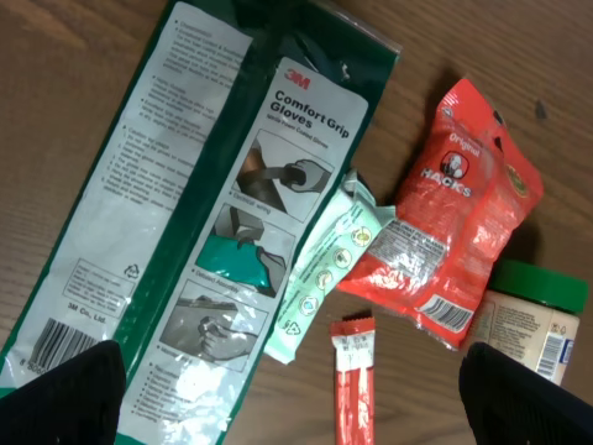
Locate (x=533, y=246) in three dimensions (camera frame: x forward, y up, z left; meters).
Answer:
(0.339, -0.020, -0.199)

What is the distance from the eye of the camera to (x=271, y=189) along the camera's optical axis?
0.230m

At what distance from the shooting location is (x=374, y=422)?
0.308 m

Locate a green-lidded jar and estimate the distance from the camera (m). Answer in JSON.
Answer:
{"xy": [528, 314], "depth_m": 0.268}

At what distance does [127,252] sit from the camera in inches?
8.87

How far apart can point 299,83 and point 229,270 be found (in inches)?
4.59

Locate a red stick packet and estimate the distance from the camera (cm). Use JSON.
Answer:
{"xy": [352, 378], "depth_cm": 29.0}

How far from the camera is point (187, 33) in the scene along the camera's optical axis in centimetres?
23.0

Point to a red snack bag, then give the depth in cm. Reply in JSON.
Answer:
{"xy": [454, 211], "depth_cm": 26.4}

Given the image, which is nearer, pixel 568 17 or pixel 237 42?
pixel 237 42

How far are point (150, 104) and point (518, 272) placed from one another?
0.267 m

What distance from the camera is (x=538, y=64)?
324 mm

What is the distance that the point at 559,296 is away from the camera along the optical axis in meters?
0.272

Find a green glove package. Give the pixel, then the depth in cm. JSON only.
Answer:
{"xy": [200, 186], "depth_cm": 22.9}

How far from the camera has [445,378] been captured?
0.324 metres

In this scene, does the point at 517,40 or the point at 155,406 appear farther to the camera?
the point at 517,40

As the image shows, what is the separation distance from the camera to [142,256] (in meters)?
0.226

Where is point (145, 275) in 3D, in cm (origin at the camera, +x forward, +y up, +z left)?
(22.5, -3.0, 8.6)

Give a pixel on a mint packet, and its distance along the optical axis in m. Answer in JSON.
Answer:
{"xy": [331, 267], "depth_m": 0.256}

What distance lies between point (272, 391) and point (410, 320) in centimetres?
11.7

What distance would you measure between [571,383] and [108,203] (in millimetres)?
417
